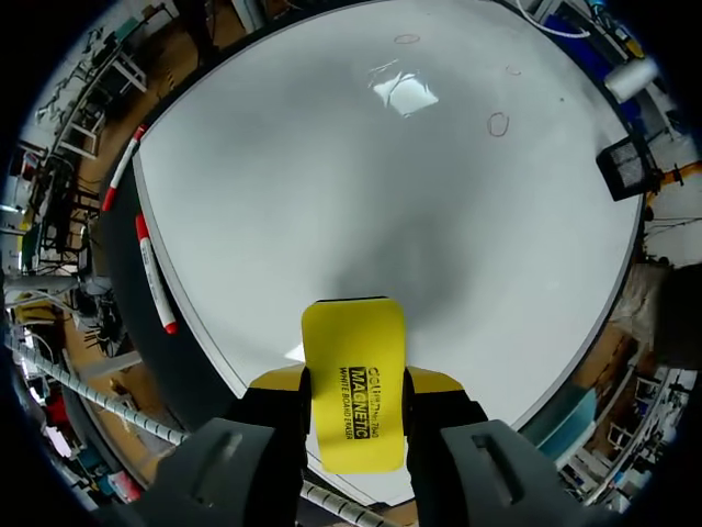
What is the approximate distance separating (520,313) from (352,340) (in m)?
0.161

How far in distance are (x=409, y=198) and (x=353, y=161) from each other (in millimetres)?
54

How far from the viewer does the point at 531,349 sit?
0.162 metres

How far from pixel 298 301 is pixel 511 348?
18.7 cm

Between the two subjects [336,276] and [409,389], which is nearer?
[409,389]

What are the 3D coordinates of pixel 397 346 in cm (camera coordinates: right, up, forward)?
(1.8, -3.4, 9.6)

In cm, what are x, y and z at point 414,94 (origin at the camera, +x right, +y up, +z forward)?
(5.6, 16.9, 17.3)

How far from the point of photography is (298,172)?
17.3 cm

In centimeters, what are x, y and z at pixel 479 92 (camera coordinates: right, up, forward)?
(13.6, 19.4, 17.2)

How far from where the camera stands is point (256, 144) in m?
0.176

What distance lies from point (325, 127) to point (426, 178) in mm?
98

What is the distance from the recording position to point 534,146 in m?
0.168

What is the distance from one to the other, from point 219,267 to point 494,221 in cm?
23.5

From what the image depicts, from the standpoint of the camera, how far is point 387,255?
0.169 m

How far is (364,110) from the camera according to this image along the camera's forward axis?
0.174 metres

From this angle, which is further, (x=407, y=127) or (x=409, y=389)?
(x=407, y=127)

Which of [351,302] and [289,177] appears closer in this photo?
[351,302]

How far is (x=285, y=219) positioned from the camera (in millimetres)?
172

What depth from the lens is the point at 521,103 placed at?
0.558ft

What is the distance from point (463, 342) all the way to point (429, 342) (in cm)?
3.0

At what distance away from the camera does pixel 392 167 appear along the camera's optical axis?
172 mm
